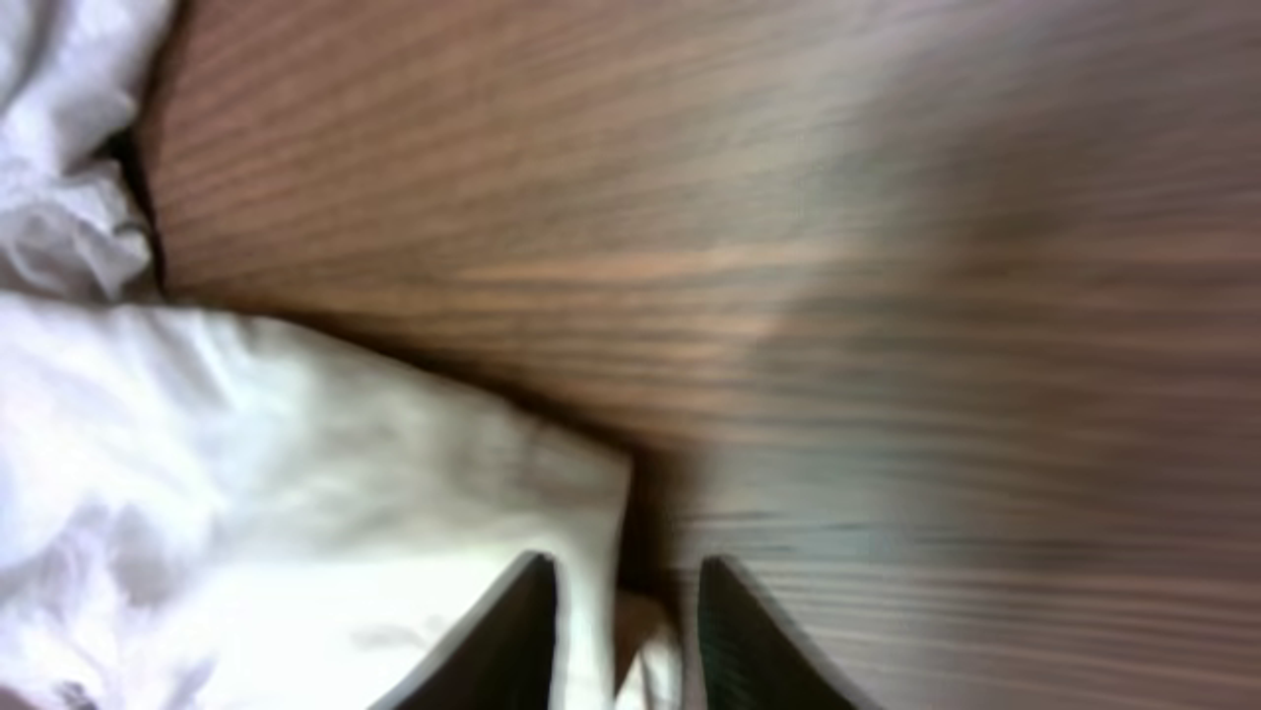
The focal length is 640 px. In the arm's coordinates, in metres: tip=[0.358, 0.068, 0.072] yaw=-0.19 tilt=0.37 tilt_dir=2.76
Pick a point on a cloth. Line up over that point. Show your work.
Cloth: pixel (278, 496)
Where the gripper would land: (739, 384)
Gap right in the image ≈ -0.141 m
Gap up in the image ≈ -0.050 m
Image right, in the arm's axes = (cos(yaw), sin(yaw)) = (cos(-0.19), sin(-0.19)) = (0.982, -0.189)
Image up, in the arm's axes = (-sin(yaw), cos(yaw)) = (0.189, 0.982)
Move = gap right × image right + gap up × image up = -0.141 × (0.982, -0.189) + (-0.050) × (0.189, 0.982) = (-0.148, -0.022) m
Target = tip + move = (0.358, 0.068) + (-0.148, -0.022) = (0.210, 0.046) m
Distance to move = √((-0.148)² + (-0.022)²) = 0.150 m
Lined up before the move (within 0.02 m)? 0.150 ≥ 0.02, so no
